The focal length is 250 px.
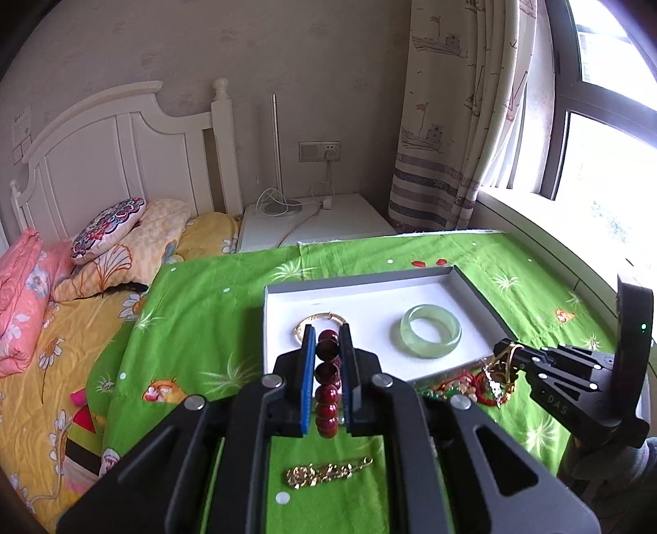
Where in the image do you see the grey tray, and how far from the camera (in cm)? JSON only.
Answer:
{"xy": [383, 295], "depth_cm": 35.2}

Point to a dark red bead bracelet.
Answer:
(327, 371)

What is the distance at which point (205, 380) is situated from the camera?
24.2cm

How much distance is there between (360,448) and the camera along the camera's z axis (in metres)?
0.190

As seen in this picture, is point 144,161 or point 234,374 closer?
point 234,374

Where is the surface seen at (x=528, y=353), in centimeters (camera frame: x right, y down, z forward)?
(17.2, 7.1, 15.7)

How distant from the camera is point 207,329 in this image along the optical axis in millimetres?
304

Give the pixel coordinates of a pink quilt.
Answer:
(21, 304)

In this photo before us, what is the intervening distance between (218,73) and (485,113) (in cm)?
93.9

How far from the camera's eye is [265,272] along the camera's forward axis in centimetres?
40.4

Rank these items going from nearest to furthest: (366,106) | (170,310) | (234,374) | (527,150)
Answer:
(234,374) < (170,310) < (527,150) < (366,106)

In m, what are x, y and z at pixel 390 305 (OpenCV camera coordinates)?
(0.086, 0.048, 0.337)

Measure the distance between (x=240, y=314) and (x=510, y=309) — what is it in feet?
1.353

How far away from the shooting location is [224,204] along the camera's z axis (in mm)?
995

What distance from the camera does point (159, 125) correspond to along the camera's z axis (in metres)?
0.724

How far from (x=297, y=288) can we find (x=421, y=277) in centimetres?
18.8

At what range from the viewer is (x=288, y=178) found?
1.031 m

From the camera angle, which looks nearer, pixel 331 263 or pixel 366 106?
pixel 331 263

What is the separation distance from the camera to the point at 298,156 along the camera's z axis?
0.988 metres

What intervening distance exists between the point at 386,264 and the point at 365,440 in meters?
0.292
